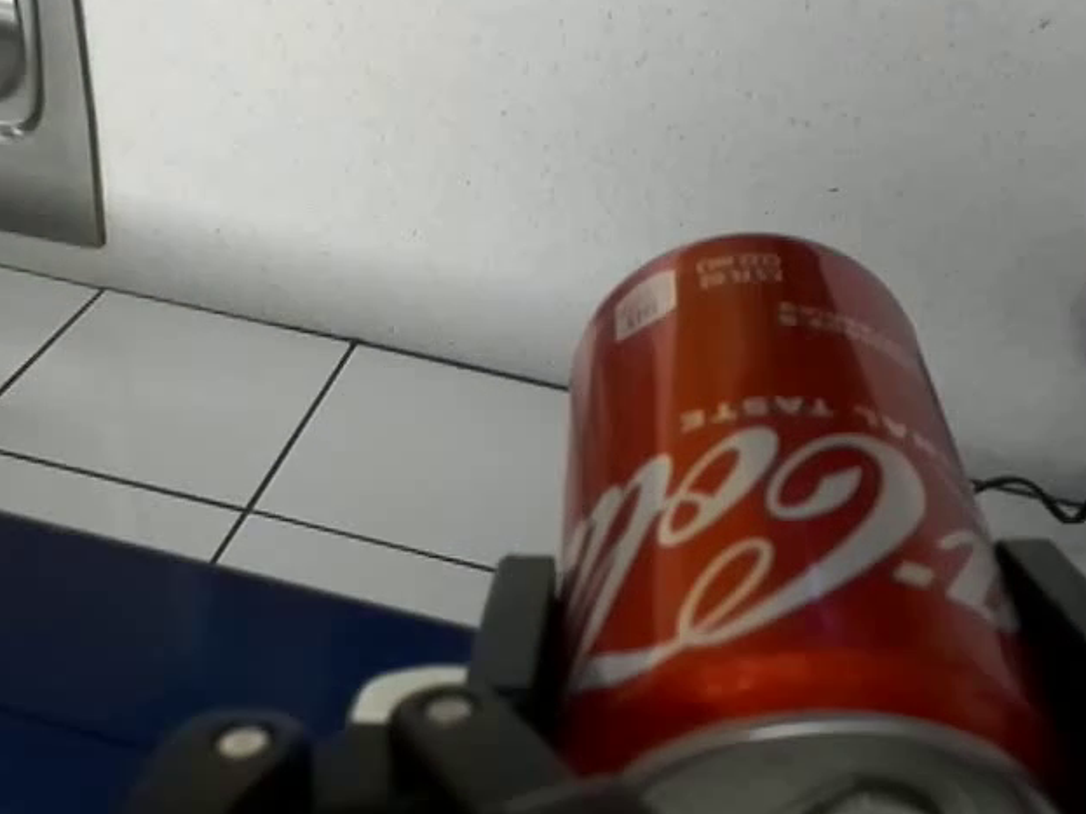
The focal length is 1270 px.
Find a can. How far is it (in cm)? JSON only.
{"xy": [778, 565], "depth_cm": 13.8}
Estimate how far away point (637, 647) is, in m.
0.139
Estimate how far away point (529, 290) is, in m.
0.895
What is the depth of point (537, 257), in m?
0.876
